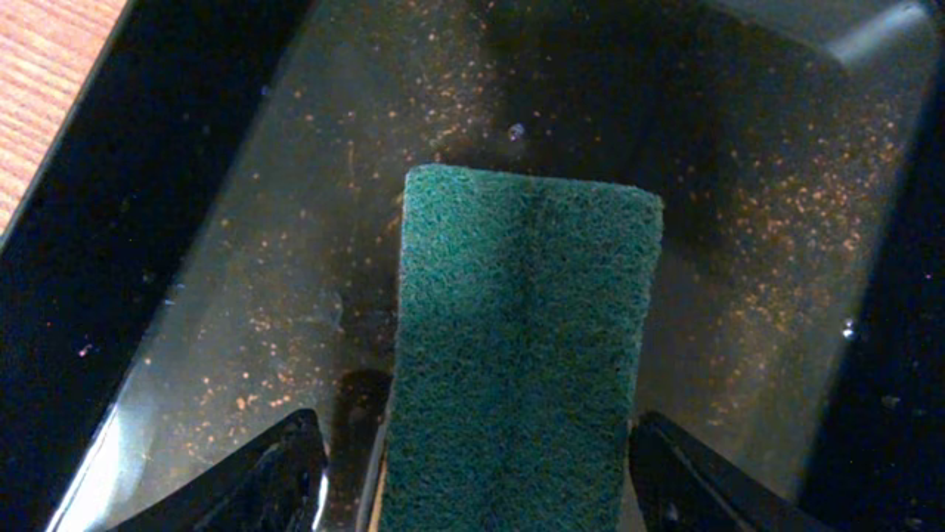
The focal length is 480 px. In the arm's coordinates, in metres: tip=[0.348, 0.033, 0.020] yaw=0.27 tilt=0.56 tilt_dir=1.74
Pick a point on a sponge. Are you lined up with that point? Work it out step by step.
Sponge: pixel (520, 325)
Where the gripper would land: (471, 436)
Gap right in the picture ≈ 0.009 m
Gap up in the picture ≈ 0.022 m
Picture right, in the arm's axes = (cos(yaw), sin(yaw)) = (cos(0.27), sin(0.27)) = (0.964, 0.267)
Picture up, in the arm's axes = (-sin(yaw), cos(yaw)) = (-0.267, 0.964)
Move = gap right × picture right + gap up × picture up = 0.009 × (0.964, 0.267) + 0.022 × (-0.267, 0.964) = (0.003, 0.024) m
Goal = tip + move = (0.348, 0.033) + (0.003, 0.024) = (0.351, 0.057) m
Length of the move = √(0.003² + 0.024²) = 0.024 m
Lined up (within 0.02 m)? 0.024 ≥ 0.02, so no
